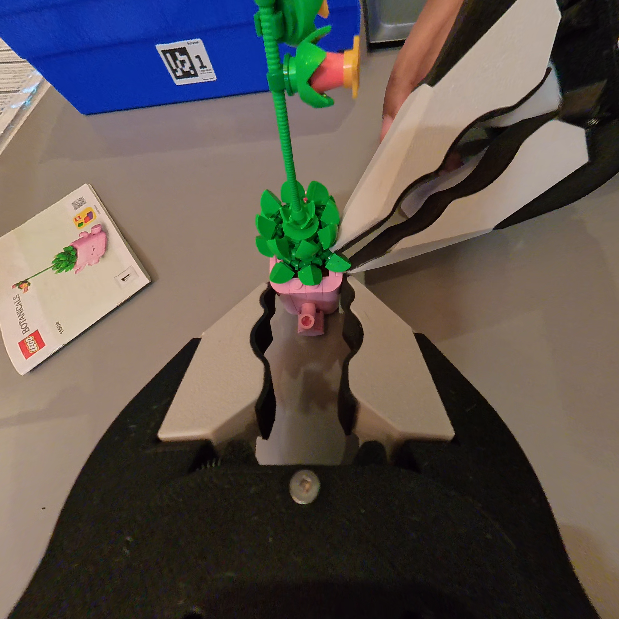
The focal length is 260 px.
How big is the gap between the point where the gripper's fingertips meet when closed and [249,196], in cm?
11.0

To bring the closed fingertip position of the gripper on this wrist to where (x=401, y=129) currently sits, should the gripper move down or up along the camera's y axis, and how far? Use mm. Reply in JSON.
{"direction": "up", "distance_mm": 51}

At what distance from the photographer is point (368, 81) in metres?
0.24

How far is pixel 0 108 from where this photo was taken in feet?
0.95

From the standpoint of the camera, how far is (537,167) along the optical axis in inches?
4.00

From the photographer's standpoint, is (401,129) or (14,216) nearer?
(401,129)

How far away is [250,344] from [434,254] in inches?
5.74

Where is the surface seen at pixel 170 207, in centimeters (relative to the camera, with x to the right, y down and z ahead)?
(-11.6, -8.5, 21.7)

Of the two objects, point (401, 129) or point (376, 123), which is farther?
point (376, 123)

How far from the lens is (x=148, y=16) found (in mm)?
197

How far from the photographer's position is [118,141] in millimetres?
252

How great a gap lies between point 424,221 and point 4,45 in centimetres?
59.3

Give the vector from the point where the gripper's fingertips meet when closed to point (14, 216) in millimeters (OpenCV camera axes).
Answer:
(-264, -69, 80)

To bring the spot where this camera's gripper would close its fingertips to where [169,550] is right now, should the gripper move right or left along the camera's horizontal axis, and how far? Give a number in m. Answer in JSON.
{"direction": "left", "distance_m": 0.023}

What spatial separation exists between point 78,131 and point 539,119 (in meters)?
0.38

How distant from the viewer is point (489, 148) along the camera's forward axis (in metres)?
0.11

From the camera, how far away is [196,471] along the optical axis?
0.06m

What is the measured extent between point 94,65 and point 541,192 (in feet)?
1.15

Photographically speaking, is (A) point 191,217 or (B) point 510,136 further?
(A) point 191,217

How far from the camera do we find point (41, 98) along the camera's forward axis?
29.1 cm

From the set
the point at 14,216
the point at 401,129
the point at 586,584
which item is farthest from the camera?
the point at 14,216

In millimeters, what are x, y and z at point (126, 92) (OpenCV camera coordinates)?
(-176, -209, 250)

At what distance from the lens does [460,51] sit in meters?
0.08

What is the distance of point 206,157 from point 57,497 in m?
0.26

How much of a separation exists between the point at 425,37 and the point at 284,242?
9.8 cm

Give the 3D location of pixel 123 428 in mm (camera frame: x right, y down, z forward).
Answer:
(-46, 29, 64)

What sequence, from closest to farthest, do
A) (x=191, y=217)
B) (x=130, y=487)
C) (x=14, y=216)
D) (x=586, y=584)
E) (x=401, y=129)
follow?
(x=130, y=487) < (x=401, y=129) < (x=586, y=584) < (x=191, y=217) < (x=14, y=216)
